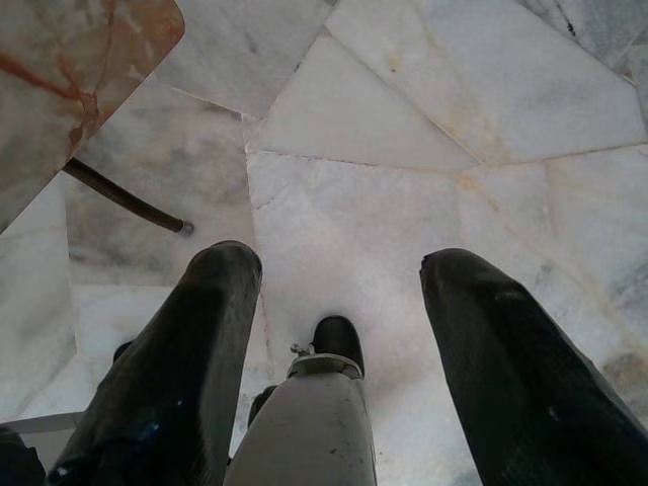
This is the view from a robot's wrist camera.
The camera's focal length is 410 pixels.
Find the distance between the spot at pixel (x=518, y=206) and the camera. Give it in cm. Tell me briefly.

Approximately 63.5 cm.

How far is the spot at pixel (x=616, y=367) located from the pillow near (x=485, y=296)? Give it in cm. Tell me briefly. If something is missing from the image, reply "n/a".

n/a

From this vantage point, how far off is the marble floor near (x=404, y=122)? Give it in cm. Tell me briefly. If something is missing from the image, reply "n/a".

Close to 65.3 cm.

Tell me the distance between the camera and the spot at pixel (x=559, y=28). Give it in cm. Tell me briefly.

64.3 cm or so.

